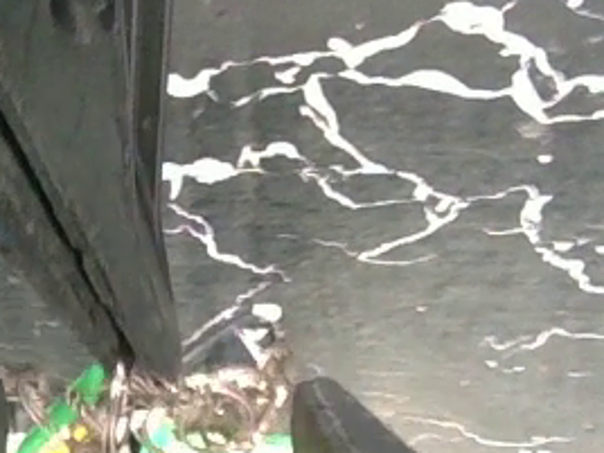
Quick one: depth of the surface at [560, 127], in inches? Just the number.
14.1
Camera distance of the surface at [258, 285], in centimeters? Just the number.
33.6
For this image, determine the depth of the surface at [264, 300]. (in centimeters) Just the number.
33.5
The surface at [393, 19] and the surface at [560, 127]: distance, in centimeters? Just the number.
7.1
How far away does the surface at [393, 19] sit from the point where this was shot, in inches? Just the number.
14.3
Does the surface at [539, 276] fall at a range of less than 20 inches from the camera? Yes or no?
yes
